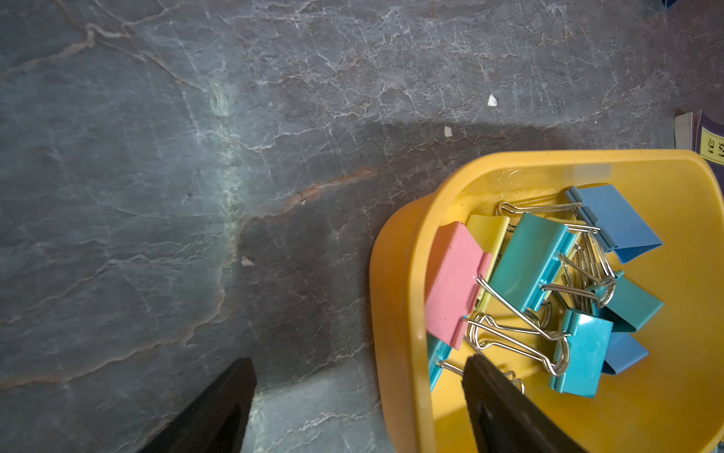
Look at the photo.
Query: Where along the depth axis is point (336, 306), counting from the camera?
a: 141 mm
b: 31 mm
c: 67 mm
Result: a
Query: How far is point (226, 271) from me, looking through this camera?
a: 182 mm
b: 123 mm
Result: b
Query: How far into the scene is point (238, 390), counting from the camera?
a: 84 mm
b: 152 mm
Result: a
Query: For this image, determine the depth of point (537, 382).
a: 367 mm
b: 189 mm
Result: b
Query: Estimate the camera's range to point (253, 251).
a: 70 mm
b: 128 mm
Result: b
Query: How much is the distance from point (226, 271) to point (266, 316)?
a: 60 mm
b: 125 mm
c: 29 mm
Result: c
